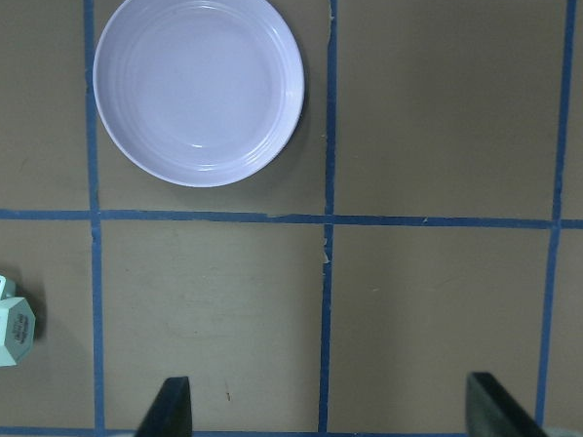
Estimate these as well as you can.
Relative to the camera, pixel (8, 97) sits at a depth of 17.8 in.
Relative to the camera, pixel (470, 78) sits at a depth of 18.2 in.
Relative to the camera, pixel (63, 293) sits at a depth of 18.8 in.
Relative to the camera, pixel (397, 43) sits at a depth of 17.9 in.
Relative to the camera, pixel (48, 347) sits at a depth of 19.1 in.
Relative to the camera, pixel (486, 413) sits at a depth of 5.1 in.
